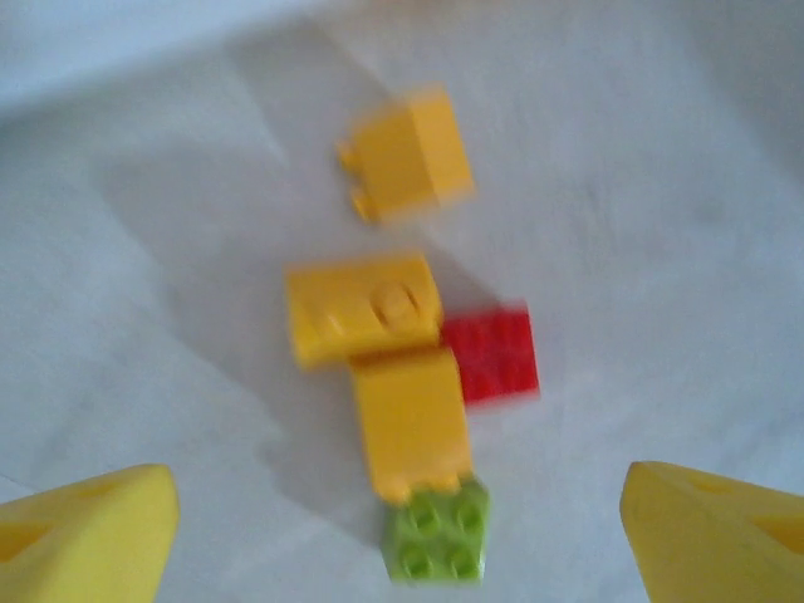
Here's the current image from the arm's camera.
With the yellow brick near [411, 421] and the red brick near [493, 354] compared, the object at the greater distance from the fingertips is the red brick.
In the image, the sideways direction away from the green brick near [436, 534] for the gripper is left.
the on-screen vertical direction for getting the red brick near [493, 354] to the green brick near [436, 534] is down
